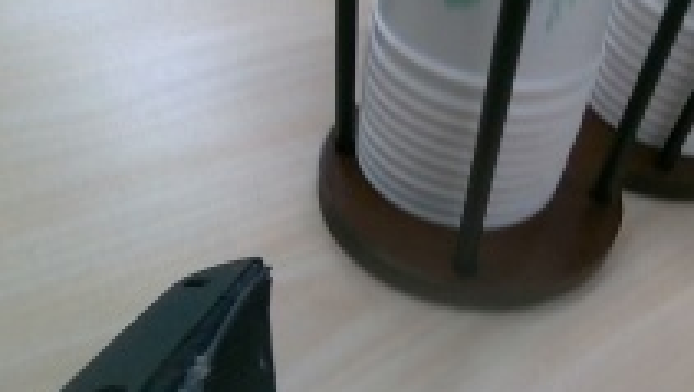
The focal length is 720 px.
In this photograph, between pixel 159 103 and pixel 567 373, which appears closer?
pixel 567 373

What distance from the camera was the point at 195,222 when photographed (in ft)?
0.786

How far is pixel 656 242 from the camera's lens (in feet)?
0.810

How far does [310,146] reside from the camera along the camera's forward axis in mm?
272

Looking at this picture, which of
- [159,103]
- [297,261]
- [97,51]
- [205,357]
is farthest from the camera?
[97,51]

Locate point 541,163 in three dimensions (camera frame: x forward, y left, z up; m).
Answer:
(0.217, -0.060, 0.010)

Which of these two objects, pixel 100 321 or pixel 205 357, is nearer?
pixel 205 357

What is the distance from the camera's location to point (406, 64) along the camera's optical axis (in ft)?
0.672

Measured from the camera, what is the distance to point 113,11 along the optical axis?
1.079ft

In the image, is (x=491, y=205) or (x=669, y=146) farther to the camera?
(x=669, y=146)

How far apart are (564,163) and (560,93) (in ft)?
0.115

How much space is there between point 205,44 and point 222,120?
0.052 metres

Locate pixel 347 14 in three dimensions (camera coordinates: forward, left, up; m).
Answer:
(0.218, -0.001, 0.053)

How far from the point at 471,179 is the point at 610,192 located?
0.077 m

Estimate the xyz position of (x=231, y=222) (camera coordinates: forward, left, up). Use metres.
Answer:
(0.241, 0.036, -0.009)

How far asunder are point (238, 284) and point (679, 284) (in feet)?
0.621

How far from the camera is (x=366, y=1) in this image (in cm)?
35.7

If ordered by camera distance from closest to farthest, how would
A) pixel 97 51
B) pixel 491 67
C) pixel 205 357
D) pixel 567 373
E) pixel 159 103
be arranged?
pixel 205 357
pixel 491 67
pixel 567 373
pixel 159 103
pixel 97 51

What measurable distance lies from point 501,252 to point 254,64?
14.1cm

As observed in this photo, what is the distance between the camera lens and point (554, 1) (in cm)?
18.1

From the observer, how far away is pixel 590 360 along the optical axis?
0.207 meters

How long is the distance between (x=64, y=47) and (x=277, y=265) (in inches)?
5.54

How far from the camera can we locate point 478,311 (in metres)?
0.219
